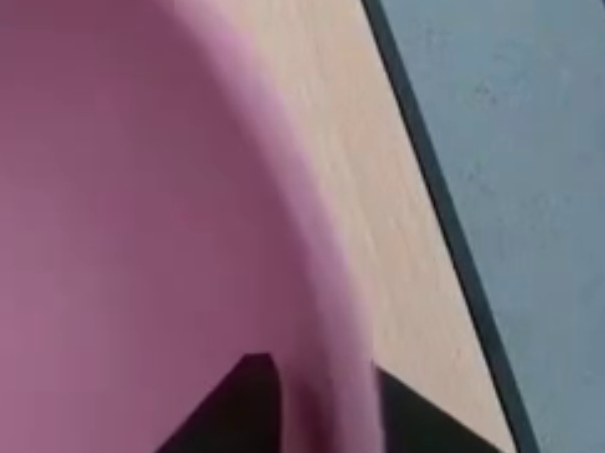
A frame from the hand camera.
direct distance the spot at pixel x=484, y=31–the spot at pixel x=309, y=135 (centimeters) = 138.3
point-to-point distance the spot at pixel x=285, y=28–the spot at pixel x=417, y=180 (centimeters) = 5.4
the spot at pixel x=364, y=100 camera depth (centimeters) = 22.1
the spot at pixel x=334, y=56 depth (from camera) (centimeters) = 22.3
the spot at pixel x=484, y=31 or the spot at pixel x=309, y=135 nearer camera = spot at pixel x=309, y=135
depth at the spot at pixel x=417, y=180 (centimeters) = 21.7
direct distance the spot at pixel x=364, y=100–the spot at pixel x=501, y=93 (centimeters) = 130.4
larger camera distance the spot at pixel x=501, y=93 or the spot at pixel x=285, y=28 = spot at pixel x=501, y=93
